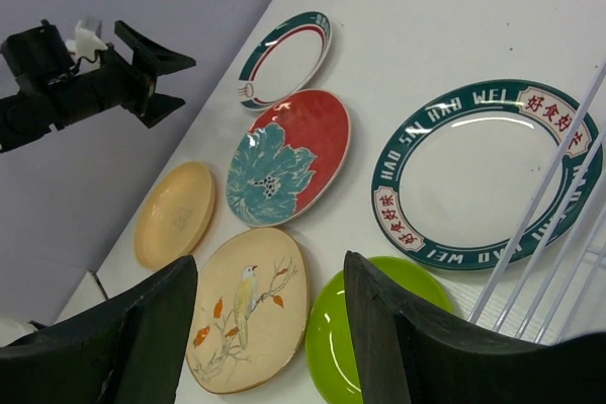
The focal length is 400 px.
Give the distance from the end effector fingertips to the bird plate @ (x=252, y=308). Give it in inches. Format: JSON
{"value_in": 14.0}
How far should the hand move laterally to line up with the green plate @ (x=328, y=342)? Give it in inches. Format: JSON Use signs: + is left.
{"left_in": -2.0}
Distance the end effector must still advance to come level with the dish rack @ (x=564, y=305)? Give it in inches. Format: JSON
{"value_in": 2.1}
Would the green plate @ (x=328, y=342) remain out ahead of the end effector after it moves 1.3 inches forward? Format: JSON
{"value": true}
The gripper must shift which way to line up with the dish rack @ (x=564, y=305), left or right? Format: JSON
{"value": "right"}
